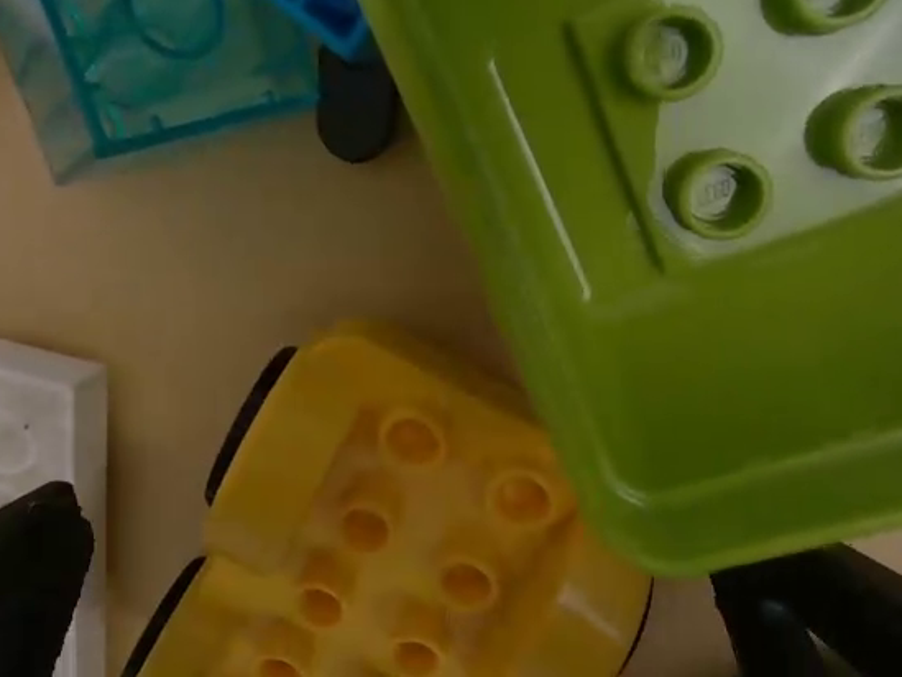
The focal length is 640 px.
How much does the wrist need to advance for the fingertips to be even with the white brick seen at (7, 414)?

2.0 cm.

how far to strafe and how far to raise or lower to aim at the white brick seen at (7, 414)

6.7 cm left; 0.4 cm up.

